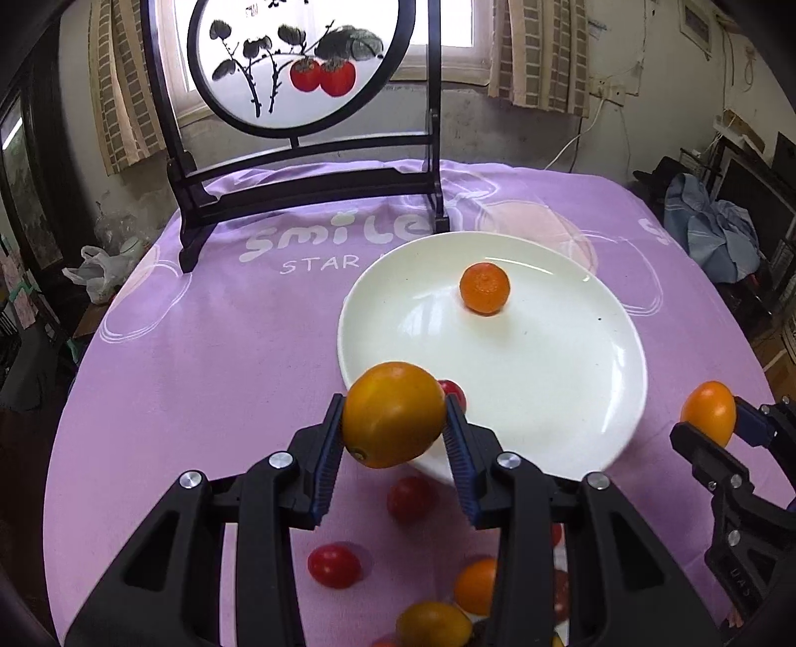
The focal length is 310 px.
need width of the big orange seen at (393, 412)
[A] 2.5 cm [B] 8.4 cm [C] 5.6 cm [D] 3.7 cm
[D]
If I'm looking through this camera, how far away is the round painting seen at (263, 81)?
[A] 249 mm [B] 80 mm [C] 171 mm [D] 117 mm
[A]
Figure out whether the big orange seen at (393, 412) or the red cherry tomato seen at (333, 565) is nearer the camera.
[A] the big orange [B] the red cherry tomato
[A]
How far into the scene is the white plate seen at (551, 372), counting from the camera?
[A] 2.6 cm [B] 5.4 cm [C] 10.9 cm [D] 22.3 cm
[D]
